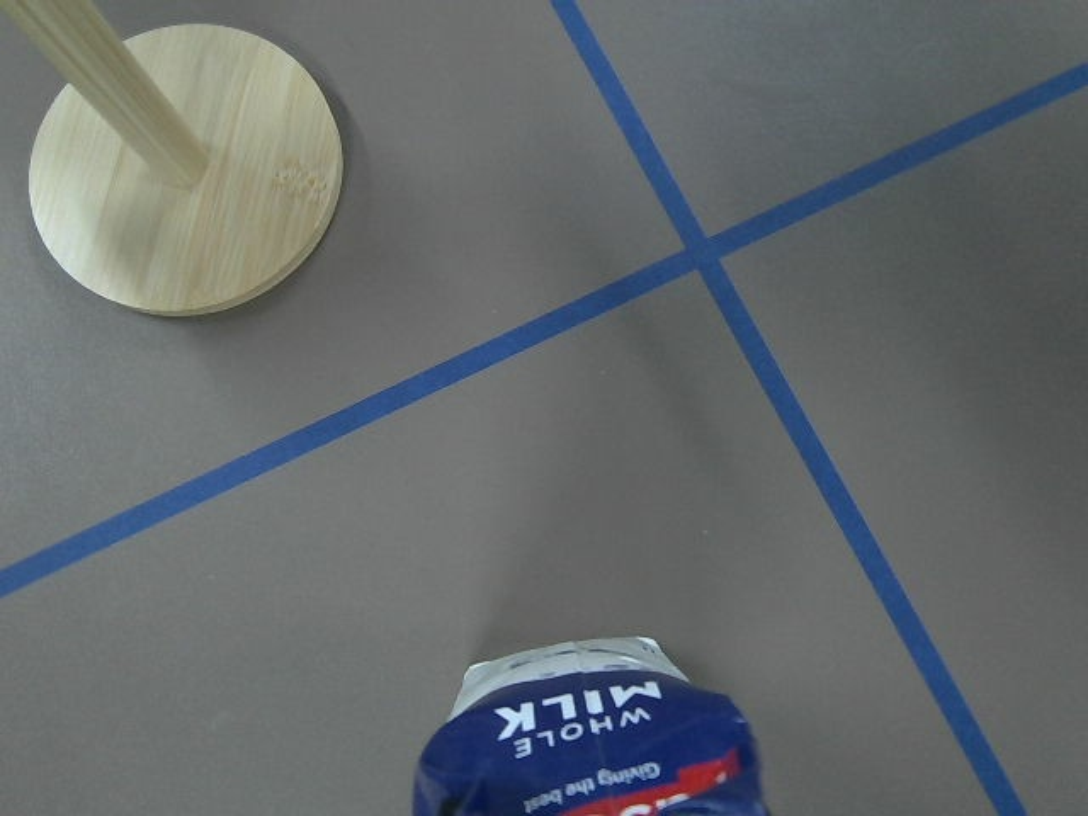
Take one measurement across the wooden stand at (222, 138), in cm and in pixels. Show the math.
Physical size ≈ 12.7 cm
Opposite edges: (30, 168), (334, 121)
Apparent size = √((334 − 30)² + (168 − 121)²) = 308 px
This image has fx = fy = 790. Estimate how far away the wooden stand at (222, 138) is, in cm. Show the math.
Depth = focal length × physical size / apparent size = 790 × 12.7 / 308 = 32.6 cm
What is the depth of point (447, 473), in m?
0.316
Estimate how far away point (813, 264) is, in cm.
33.4
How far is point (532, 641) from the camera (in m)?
0.304
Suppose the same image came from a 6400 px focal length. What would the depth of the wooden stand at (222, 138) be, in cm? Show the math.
Depth = focal length × physical size / apparent size = 6400 × 12.7 / 308 = 263.9 cm
